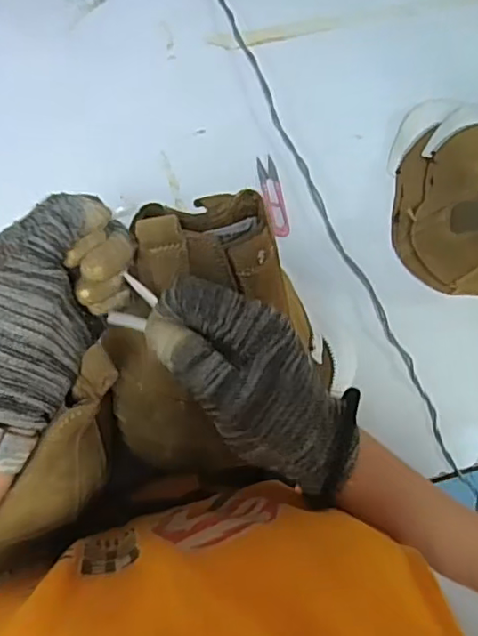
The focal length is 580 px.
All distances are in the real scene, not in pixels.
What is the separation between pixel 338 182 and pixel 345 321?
17.8 cm

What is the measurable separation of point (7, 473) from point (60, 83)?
60.9cm

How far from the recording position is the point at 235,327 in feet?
0.97

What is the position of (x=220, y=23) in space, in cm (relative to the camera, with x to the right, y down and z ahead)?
(-2.3, -37.0, 75.7)

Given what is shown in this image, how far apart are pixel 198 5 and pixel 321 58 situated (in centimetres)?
17.1

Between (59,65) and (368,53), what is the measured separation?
0.40m

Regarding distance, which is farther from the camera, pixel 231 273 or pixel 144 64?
pixel 144 64

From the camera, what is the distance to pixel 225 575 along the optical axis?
259 mm

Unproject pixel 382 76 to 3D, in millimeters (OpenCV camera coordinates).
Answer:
(184, -307, 759)

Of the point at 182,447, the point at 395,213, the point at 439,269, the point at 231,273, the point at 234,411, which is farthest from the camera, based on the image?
the point at 395,213

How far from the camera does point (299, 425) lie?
290mm

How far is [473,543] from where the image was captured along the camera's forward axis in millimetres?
322

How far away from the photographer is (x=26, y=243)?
281mm

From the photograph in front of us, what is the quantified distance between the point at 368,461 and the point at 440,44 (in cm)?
66.1

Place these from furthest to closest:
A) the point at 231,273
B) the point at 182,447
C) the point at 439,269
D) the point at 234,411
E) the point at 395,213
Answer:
the point at 395,213 → the point at 439,269 → the point at 182,447 → the point at 231,273 → the point at 234,411

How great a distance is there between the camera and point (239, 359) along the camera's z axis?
0.972ft

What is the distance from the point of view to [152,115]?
0.75m

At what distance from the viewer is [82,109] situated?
0.76 meters

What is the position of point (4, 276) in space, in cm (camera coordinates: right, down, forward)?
(-11.0, -1.9, 27.7)

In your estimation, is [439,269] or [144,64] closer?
[439,269]

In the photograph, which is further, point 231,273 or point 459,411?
point 459,411

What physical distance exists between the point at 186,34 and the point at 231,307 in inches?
23.06

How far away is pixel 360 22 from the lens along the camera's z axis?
2.520 feet
